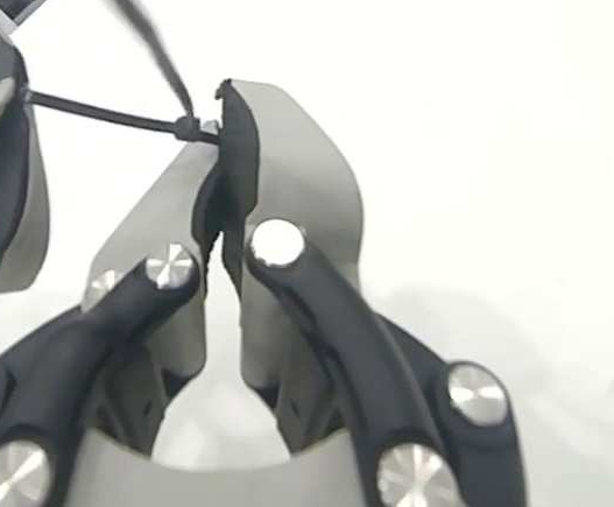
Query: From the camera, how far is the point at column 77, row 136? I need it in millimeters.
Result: roughly 341mm
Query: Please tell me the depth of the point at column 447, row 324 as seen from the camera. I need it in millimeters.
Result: roughly 205mm
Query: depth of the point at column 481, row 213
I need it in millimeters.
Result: roughly 218mm
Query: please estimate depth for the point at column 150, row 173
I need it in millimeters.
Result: roughly 297mm
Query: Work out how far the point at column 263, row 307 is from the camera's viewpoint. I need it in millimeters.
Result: roughly 89mm
